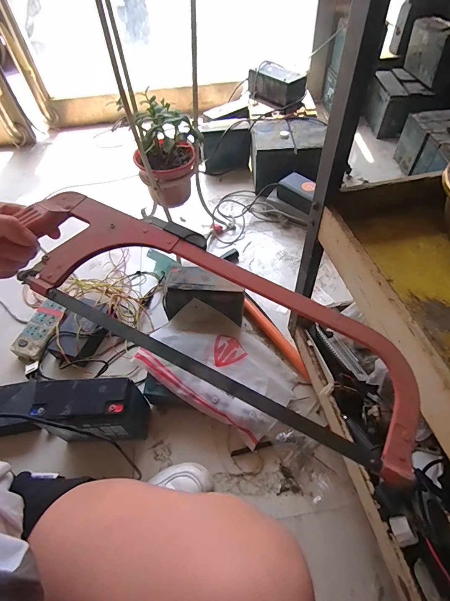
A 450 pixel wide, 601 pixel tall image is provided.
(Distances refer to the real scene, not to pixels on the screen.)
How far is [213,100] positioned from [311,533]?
1.664 m

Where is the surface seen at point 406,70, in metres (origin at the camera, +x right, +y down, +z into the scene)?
(0.724, -0.915, 1.294)

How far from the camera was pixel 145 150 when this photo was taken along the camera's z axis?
2.739 feet

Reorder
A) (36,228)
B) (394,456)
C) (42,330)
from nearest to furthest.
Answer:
(394,456) → (36,228) → (42,330)

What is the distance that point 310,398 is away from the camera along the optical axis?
2.394ft

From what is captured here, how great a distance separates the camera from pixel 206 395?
66.3 cm

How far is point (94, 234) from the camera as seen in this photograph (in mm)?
337

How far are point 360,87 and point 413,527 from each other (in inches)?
22.49

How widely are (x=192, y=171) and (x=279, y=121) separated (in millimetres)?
509

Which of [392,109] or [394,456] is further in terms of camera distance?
[392,109]

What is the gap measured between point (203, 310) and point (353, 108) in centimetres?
50.2

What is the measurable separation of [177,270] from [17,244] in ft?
1.456

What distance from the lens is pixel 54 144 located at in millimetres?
1411

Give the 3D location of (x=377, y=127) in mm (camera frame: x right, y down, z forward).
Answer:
(620, -700, 1318)

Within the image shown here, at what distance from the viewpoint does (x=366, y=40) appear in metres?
0.310

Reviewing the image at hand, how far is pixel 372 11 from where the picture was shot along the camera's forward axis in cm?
29.3

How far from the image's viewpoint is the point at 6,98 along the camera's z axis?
4.329ft

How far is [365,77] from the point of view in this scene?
13.37 inches

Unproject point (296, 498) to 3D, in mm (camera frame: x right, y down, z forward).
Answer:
(136, 375, 615)

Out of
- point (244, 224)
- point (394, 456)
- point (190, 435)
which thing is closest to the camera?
point (394, 456)

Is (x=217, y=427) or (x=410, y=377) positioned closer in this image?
(x=410, y=377)

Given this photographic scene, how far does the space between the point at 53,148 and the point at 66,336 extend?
105.8 centimetres

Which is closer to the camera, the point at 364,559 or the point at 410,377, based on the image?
the point at 410,377
